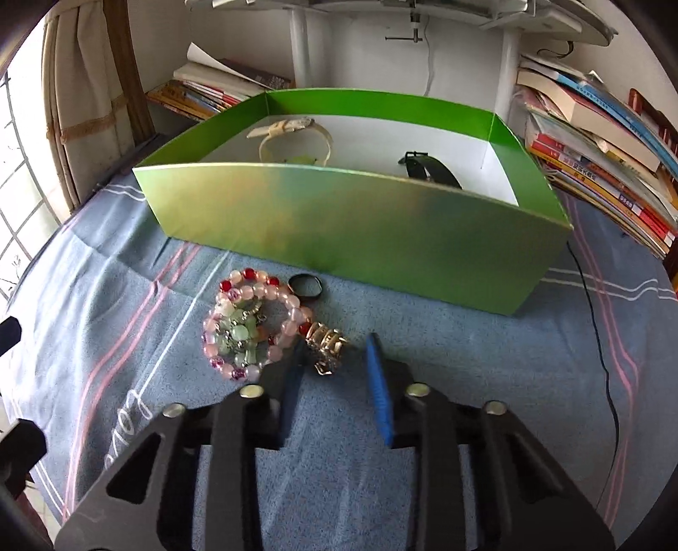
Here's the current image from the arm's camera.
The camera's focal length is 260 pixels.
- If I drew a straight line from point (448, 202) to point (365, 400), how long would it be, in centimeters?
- 9.5 cm
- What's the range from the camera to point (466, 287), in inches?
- 5.0 in
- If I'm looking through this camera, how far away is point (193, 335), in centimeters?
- 13.7 cm
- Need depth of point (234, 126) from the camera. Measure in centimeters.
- 23.5 cm
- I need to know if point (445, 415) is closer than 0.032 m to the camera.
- No
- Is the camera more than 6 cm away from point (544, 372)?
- Yes
